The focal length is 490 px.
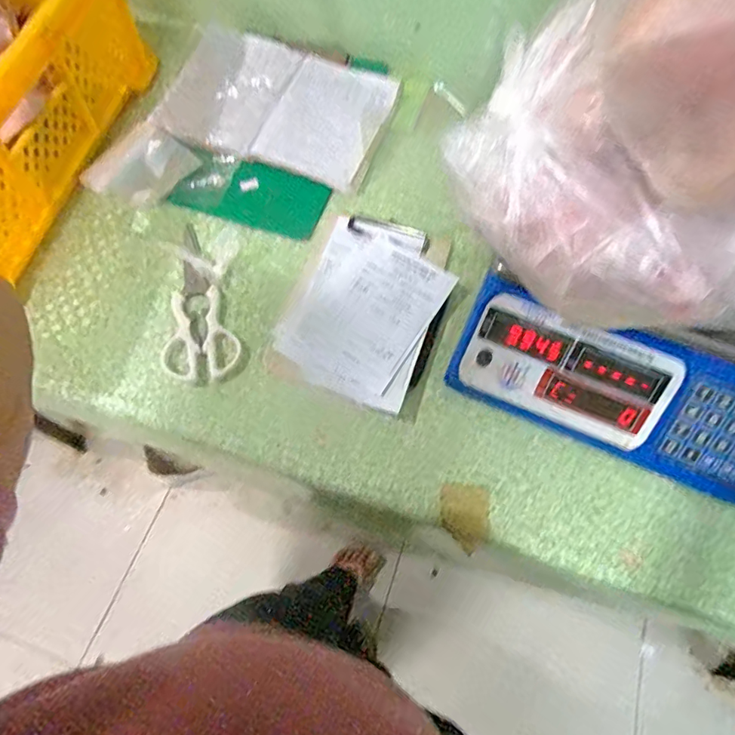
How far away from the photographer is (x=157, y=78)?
675mm

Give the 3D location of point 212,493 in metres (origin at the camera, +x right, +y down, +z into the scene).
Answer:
(-0.385, 0.314, 1.220)

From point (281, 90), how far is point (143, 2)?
0.236 metres

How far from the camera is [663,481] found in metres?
0.476

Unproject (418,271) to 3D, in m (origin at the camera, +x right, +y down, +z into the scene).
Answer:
(0.057, -0.107, 0.548)

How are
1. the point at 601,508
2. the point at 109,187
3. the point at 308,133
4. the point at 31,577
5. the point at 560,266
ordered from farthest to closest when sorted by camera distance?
the point at 31,577 → the point at 308,133 → the point at 109,187 → the point at 601,508 → the point at 560,266

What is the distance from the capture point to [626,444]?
0.460 meters

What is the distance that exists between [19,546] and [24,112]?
1062mm

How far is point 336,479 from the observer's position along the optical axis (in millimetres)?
468

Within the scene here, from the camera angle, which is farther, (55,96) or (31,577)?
(31,577)

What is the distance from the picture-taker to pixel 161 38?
715 mm

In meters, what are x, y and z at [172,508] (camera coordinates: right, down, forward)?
(-0.481, 0.349, 1.212)

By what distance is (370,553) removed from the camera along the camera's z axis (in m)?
1.161

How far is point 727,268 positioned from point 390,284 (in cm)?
32.1

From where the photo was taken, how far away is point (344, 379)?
49.1 cm

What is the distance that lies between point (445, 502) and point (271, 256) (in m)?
0.328

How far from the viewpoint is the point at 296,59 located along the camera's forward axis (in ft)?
2.208

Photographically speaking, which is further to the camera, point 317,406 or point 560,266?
point 317,406

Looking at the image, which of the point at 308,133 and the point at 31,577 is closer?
the point at 308,133

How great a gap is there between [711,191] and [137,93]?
67.5 cm

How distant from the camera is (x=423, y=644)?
3.495ft

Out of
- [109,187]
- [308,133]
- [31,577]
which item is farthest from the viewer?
[31,577]

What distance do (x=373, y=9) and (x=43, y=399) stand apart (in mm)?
639
